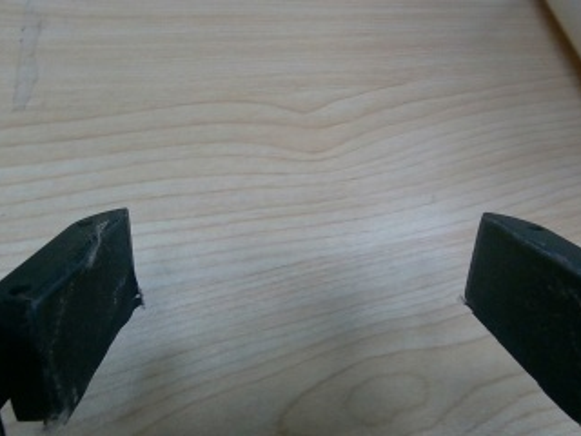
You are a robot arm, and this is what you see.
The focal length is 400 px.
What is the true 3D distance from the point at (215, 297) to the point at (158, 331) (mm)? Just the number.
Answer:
19
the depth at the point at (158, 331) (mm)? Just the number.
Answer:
113
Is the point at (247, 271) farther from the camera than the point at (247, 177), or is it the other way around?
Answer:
point at (247, 177)
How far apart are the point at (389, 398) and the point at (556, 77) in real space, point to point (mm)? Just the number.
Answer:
204
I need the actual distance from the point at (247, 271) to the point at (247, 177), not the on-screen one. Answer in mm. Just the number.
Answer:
40
